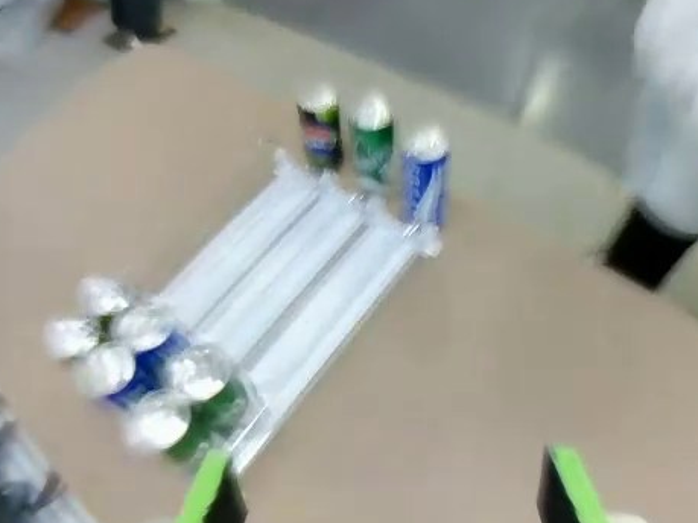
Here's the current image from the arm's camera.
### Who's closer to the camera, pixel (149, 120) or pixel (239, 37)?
pixel (149, 120)

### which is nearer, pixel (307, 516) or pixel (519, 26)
pixel (307, 516)

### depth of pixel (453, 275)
62.9 centimetres

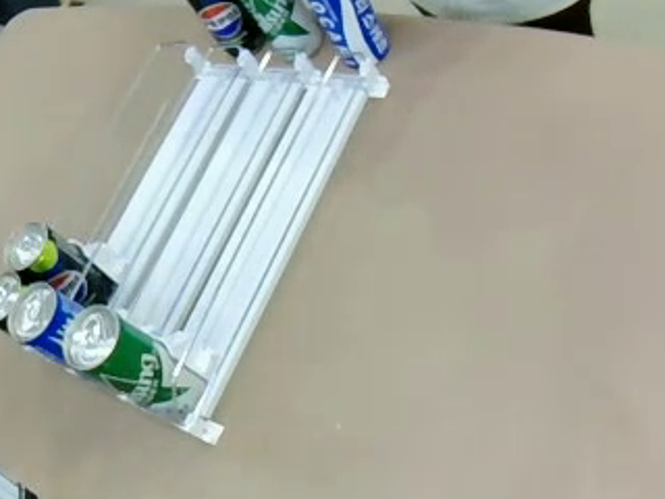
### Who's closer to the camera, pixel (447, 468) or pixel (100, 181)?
pixel (447, 468)

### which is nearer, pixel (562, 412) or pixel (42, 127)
pixel (562, 412)

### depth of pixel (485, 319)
58.3 centimetres

